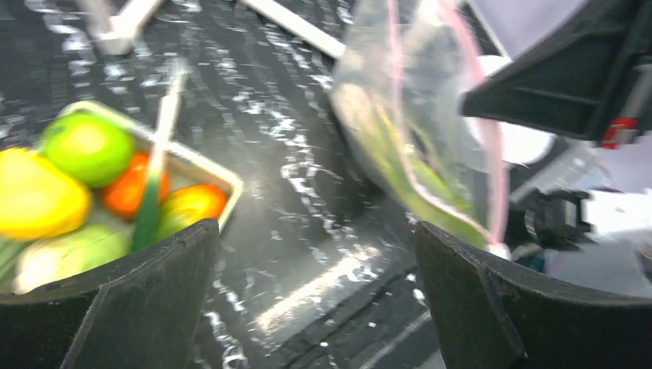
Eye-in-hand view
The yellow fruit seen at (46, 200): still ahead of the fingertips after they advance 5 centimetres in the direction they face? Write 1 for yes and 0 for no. 1
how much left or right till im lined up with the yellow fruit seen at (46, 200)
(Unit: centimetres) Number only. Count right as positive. -25.1
